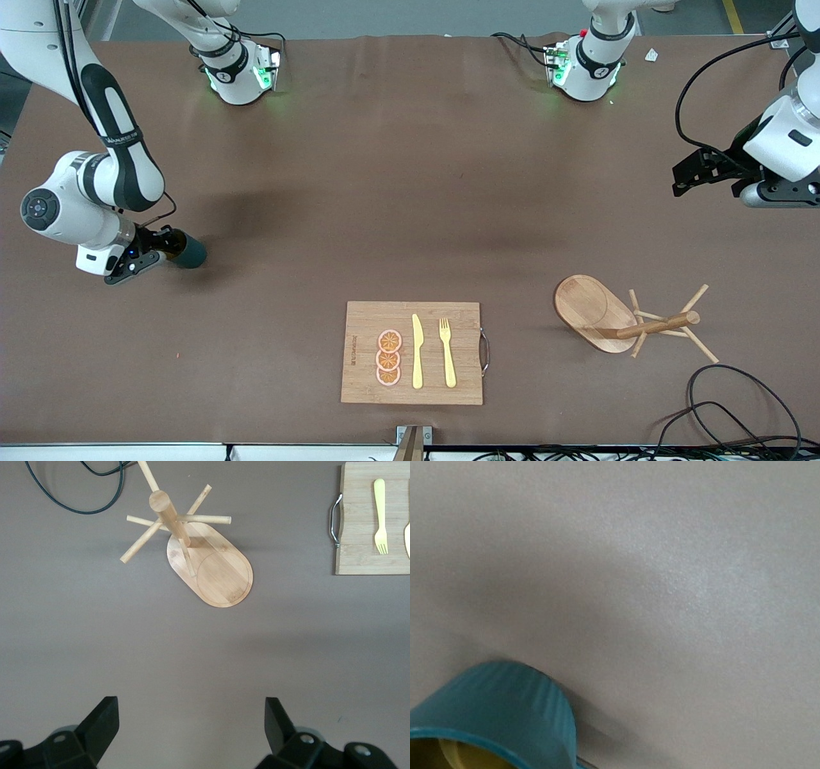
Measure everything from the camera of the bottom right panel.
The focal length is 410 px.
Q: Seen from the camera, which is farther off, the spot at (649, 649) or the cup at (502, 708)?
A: the spot at (649, 649)
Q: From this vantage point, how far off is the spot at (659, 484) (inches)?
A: around 7.5 inches
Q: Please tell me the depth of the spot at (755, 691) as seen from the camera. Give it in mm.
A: around 206 millimetres
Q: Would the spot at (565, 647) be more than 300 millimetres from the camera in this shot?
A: no
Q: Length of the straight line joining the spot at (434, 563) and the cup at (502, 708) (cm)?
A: around 9.0 centimetres
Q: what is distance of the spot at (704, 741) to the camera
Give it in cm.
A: around 20.8 centimetres
